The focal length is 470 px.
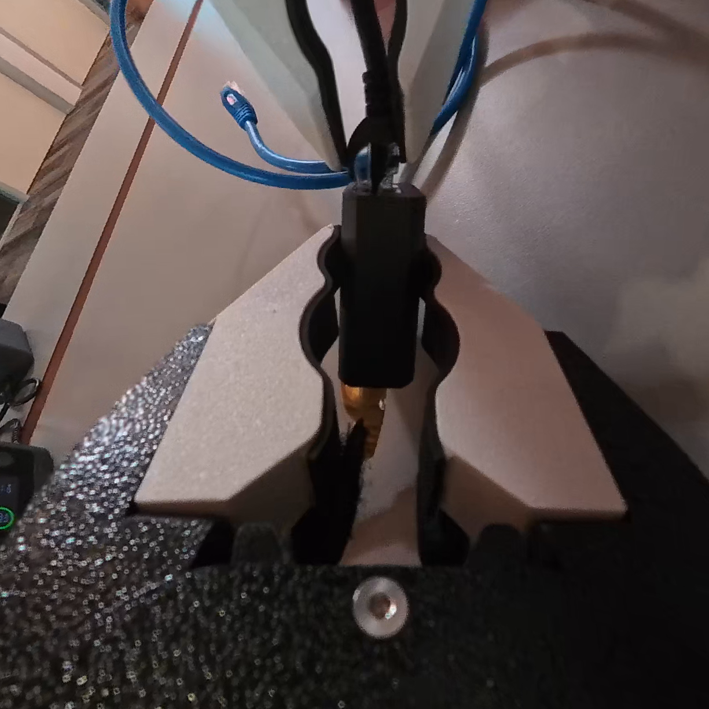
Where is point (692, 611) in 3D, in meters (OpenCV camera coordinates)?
(0.039, 0.028, 0.057)

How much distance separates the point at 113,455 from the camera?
7.4 cm

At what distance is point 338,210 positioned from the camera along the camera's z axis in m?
0.221

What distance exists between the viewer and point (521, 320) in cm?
9.5

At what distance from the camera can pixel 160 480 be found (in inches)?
2.80

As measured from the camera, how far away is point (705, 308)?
118mm

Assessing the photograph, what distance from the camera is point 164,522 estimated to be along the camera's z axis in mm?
67

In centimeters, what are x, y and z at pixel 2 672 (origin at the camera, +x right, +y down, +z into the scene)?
(-3.6, 3.1, 5.6)

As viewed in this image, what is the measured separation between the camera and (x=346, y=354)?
0.124 metres

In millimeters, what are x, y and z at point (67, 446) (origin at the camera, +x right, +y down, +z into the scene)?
(-170, 50, 301)

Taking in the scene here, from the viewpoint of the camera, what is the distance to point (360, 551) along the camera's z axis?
0.523 feet

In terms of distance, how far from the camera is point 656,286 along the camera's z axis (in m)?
0.126
